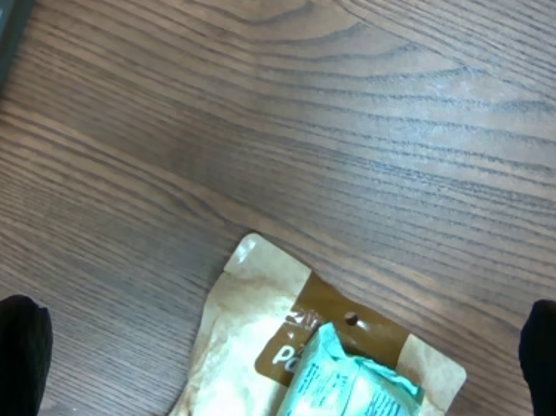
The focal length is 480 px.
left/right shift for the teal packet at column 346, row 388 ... right 3.7 cm
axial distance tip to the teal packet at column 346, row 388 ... 9.9 cm
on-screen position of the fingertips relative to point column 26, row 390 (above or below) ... above
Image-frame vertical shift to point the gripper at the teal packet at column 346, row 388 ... down
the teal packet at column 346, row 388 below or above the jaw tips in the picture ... below
